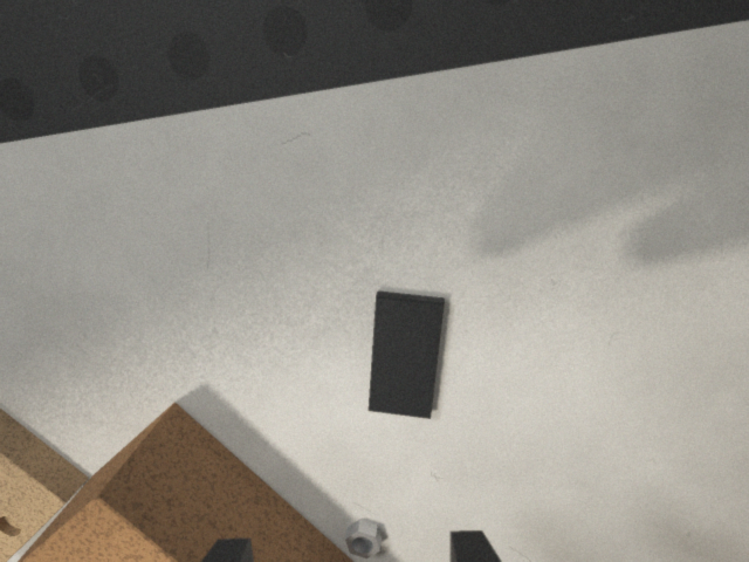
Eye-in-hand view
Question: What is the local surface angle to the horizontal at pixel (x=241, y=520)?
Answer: 90 deg

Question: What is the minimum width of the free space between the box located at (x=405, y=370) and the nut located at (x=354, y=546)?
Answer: 0.070 metres

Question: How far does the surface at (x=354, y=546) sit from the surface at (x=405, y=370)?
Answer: 0.107 metres

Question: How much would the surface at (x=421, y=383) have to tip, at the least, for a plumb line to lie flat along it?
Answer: 90 deg

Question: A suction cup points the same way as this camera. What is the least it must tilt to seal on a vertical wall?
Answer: 68 deg

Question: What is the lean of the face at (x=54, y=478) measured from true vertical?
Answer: 0 deg

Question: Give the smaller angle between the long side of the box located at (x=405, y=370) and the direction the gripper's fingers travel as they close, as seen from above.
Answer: 84 deg

